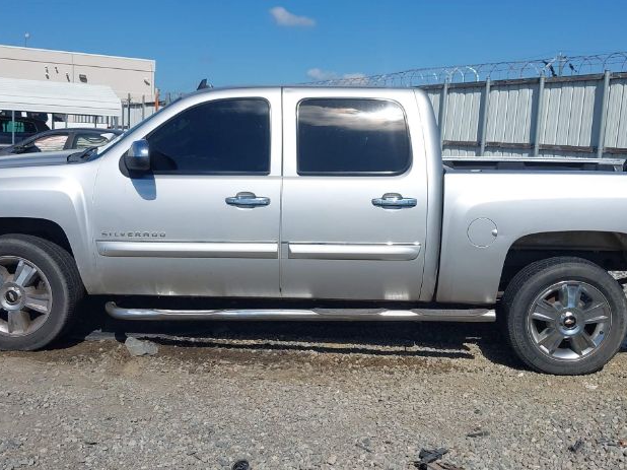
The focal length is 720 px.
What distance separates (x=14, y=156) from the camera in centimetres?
559

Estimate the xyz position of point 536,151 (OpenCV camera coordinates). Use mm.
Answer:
(3487, -1303, 11201)

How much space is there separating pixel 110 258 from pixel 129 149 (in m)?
0.75

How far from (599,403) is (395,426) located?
1.40m

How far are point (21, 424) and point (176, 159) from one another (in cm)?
190

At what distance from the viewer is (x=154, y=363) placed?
5.05m

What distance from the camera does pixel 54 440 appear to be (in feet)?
12.8

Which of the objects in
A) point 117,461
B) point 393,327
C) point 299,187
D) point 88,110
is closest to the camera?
point 117,461

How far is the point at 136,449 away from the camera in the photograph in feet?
12.5

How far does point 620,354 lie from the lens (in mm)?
5526

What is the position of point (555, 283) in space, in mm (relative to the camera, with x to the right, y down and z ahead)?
(1629, 327, 4850)

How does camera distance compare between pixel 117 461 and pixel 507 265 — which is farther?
pixel 507 265

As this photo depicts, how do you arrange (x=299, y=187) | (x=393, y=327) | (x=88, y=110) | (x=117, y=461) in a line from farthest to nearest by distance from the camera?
1. (x=88, y=110)
2. (x=393, y=327)
3. (x=299, y=187)
4. (x=117, y=461)

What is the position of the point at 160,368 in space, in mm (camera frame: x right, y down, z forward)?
(-1041, 912, 4957)

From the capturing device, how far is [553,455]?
386 centimetres

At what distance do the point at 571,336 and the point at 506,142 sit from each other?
7.57 meters

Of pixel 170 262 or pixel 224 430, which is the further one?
pixel 170 262

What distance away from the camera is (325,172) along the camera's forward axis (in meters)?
4.81

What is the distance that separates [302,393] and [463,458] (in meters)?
1.17

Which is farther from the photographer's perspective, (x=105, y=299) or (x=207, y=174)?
(x=105, y=299)

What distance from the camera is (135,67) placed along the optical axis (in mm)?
49627

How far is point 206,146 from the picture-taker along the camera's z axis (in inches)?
193

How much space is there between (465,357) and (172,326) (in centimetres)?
231
